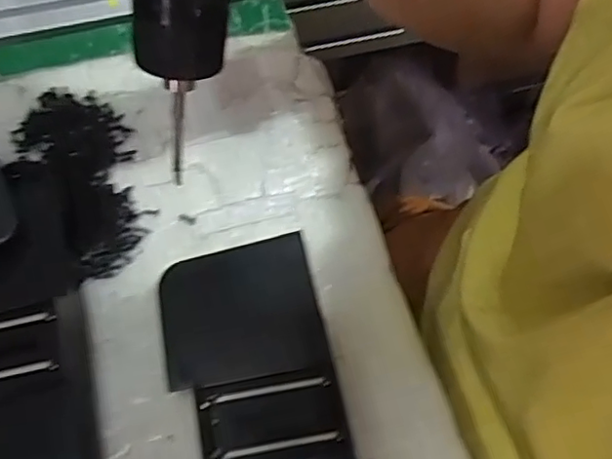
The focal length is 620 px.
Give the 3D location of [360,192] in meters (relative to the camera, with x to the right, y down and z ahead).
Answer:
(0.028, -0.020, 0.332)

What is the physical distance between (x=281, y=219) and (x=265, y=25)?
145 mm

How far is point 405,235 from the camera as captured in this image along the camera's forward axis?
0.485 meters

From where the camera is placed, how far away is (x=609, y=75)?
0.664ft

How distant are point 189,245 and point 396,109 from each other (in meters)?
0.843

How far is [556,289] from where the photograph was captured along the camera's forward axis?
0.801 feet

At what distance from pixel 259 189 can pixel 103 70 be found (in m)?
0.125

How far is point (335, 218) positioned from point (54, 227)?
0.463 feet

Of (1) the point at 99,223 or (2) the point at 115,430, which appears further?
(1) the point at 99,223

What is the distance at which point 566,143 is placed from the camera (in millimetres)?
216

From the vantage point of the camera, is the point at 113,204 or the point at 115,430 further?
the point at 113,204

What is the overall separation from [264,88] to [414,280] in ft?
0.550

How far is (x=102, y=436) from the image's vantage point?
0.878ft

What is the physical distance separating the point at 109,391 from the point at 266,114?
16.9 cm

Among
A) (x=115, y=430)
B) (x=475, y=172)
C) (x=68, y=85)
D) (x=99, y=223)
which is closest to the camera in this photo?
(x=115, y=430)

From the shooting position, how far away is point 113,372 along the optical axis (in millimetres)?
281

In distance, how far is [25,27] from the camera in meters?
0.384

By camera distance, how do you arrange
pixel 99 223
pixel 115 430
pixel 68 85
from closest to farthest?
pixel 115 430
pixel 99 223
pixel 68 85

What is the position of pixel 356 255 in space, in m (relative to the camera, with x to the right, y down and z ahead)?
(0.024, 0.013, 0.309)

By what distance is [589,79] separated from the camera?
211 mm

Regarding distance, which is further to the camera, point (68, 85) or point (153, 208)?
point (68, 85)

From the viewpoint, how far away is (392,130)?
3.676ft

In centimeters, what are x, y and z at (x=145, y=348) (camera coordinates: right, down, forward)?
(-7.5, 5.5, 28.7)
